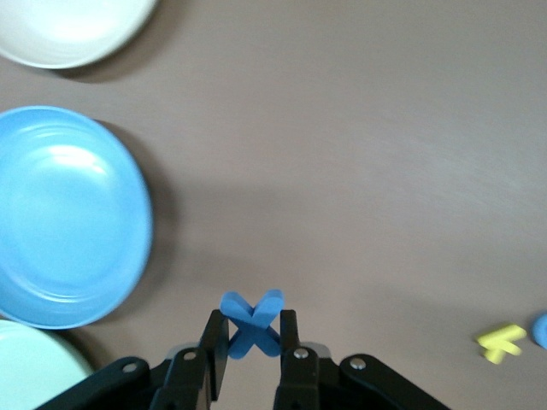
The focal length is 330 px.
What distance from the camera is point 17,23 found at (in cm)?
30.8

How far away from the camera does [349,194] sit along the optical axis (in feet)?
0.922

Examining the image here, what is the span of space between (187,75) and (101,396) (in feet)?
0.854

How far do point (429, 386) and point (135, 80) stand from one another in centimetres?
37.6

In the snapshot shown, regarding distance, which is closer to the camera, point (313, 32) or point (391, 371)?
point (391, 371)

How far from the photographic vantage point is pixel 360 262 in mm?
285

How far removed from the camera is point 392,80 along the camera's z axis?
269mm

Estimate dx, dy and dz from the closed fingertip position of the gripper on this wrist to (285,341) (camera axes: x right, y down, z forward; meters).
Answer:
(0.015, -0.007, -0.035)

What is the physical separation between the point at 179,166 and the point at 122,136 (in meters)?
0.062

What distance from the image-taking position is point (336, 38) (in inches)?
10.70

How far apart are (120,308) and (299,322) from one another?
171 mm

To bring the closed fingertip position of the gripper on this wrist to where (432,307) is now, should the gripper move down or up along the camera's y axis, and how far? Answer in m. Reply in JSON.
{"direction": "down", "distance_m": 0.027}

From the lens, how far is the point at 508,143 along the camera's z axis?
0.263m

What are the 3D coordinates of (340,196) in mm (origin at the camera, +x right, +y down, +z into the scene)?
(55, -8, 282)

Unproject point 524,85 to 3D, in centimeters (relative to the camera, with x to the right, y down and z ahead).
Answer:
(19.6, -9.5, 25.8)

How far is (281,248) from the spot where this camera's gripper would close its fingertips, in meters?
0.131

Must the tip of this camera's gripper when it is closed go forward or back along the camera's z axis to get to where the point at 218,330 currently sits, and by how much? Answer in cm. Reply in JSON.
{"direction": "back", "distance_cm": 2.5}

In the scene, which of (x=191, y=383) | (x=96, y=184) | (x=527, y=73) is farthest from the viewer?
(x=96, y=184)

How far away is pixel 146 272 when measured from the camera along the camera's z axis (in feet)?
1.015

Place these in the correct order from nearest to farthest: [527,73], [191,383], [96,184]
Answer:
[191,383] < [527,73] < [96,184]

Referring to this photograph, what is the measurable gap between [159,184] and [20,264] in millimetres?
166

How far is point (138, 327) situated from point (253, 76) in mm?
256

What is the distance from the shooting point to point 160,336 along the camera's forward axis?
0.313 metres

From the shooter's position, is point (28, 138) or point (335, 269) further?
point (28, 138)

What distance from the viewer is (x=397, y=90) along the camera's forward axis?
26.9 centimetres

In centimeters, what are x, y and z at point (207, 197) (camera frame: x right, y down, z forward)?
(-6.1, -0.8, 29.7)

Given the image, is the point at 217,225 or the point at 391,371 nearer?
the point at 391,371
